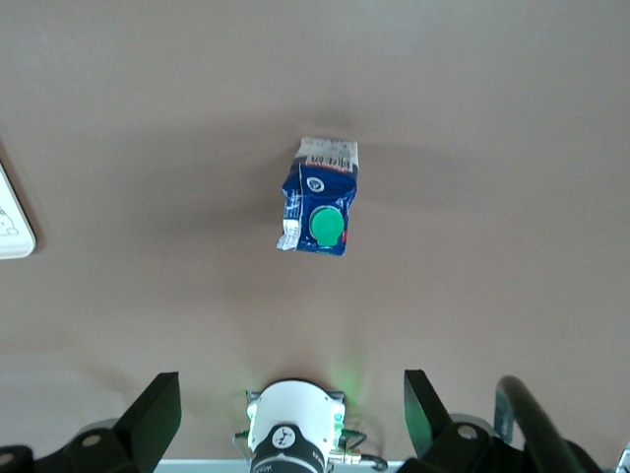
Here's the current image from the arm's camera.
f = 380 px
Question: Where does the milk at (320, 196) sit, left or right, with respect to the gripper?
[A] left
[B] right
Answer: B

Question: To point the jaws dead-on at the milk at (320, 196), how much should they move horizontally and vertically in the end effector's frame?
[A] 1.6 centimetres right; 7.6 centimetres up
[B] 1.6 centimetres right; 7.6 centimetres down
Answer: A

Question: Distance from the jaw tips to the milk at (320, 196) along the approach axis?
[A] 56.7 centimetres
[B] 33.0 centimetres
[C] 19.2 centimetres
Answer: C

